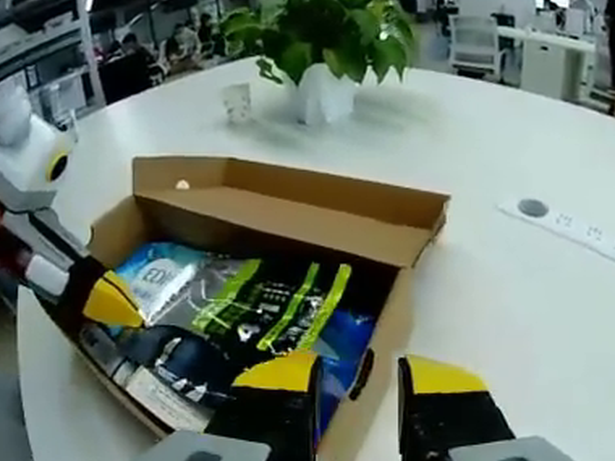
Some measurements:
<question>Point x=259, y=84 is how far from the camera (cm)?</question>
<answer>Approximately 105.5 centimeters.</answer>
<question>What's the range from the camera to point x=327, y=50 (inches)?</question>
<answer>About 20.0 inches from the camera.</answer>
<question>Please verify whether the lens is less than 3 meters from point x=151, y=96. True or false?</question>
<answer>True.</answer>
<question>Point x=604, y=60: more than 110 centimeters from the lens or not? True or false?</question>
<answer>True.</answer>
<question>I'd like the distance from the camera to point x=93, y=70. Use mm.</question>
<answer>That's 1625 millimeters.</answer>
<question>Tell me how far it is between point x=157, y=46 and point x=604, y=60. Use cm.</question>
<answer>Straight line: 625.9 centimeters.</answer>
